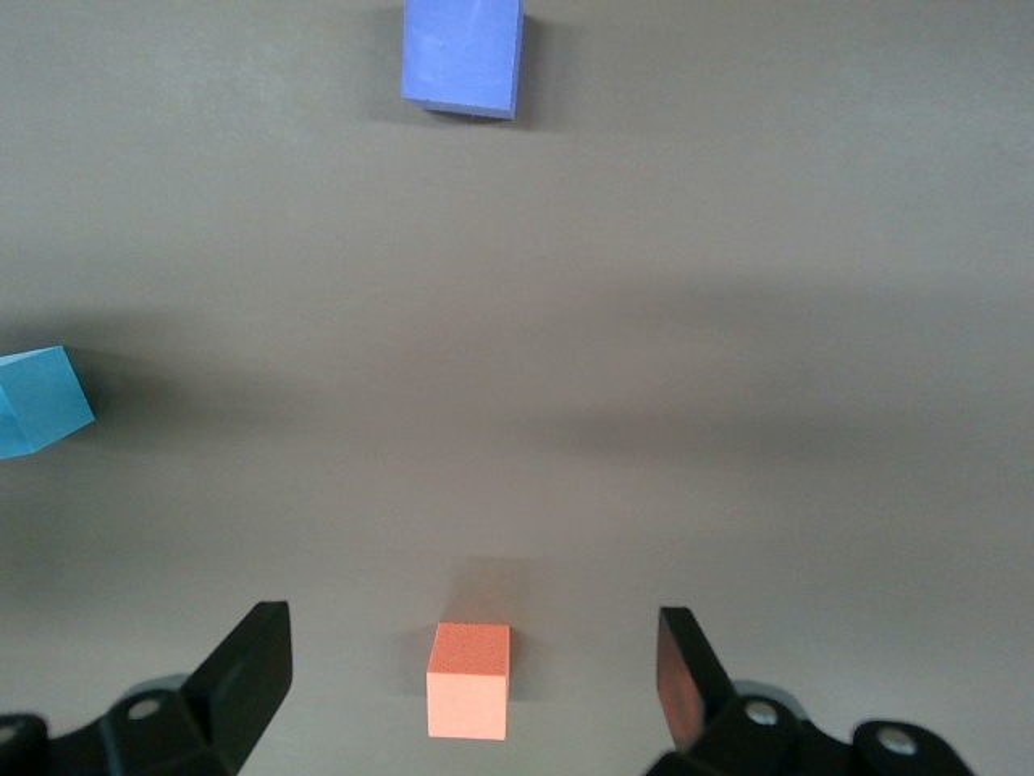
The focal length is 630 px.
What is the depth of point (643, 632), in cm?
52.3
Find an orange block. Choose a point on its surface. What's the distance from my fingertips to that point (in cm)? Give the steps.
Where the fingertips would meet: pixel (479, 618), depth ≈ 16.4 cm
Orange block: pixel (469, 681), depth ≈ 47.0 cm
Ahead = object depth - fingertip depth = 47.0 - 16.4 = 30.6 cm
Right of the fingertips ≈ -2.8 cm
Down from the fingertips ≈ 16.0 cm
Total distance = √(ahead² + right² + down²) = √(30.6² + (-2.8)² + 16.0²) = 34.6 cm
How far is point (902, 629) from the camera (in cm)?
51.6
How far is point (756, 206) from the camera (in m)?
0.410
